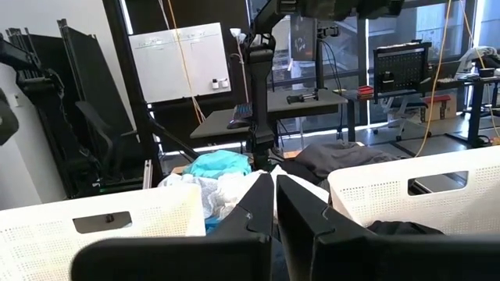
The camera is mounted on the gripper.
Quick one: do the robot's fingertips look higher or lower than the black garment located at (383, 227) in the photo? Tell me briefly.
In the photo, the robot's fingertips appear higher than the black garment located at (383, 227).
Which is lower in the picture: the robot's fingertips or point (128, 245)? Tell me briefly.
Point (128, 245) is lower in the picture.
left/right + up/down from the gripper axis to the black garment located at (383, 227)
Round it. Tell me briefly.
Go 7 inches right and 7 inches down.
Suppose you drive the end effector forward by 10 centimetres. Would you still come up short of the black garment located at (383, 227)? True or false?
True.
